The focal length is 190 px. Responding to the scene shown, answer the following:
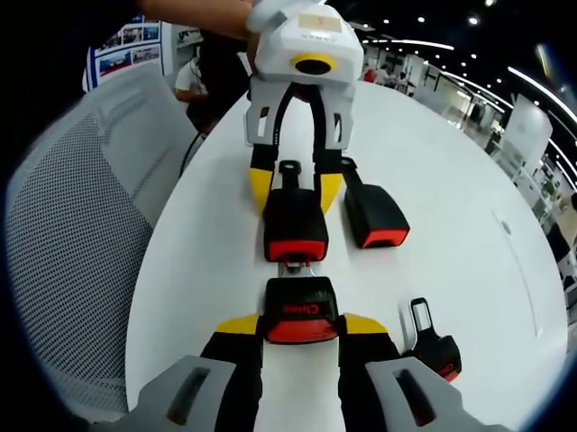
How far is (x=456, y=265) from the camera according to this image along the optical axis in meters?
0.167

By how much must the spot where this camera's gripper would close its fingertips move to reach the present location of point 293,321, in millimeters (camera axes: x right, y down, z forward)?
(-5, -2, -20)

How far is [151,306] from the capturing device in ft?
0.404

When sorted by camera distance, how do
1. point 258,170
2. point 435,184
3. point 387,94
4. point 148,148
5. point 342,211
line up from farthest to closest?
point 387,94
point 435,184
point 148,148
point 342,211
point 258,170

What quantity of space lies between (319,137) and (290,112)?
0.306m

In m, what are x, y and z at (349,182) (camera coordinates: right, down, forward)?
(0.068, -0.051, 0.230)

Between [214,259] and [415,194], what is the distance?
10.74 inches

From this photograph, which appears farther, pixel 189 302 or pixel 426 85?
pixel 426 85

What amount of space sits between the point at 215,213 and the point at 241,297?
98mm

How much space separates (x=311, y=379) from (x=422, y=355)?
0.273 feet

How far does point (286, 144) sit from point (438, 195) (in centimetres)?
26.8

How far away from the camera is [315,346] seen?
121 millimetres

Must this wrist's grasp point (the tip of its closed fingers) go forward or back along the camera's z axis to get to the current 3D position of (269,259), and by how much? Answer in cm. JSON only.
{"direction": "forward", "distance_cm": 3.0}

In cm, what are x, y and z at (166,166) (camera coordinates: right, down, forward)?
(-22.9, -10.2, 27.4)

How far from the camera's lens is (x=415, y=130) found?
444 millimetres

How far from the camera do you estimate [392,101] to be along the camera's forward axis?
0.720 meters

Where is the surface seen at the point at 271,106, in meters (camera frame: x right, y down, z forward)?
(-0.020, -0.101, 0.143)

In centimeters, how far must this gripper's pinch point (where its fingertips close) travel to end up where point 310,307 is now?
1.7

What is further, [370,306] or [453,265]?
[453,265]

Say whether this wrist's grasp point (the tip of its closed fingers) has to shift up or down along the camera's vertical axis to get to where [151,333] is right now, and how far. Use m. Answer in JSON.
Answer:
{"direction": "down", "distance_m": 0.033}

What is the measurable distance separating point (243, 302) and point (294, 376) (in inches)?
2.78

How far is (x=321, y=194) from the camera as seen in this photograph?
0.593ft

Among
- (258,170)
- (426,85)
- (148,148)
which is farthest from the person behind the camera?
(426,85)

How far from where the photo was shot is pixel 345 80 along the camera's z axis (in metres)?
0.121

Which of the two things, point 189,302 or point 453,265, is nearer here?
point 189,302

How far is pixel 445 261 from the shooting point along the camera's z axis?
0.560 feet

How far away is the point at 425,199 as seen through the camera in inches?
9.34
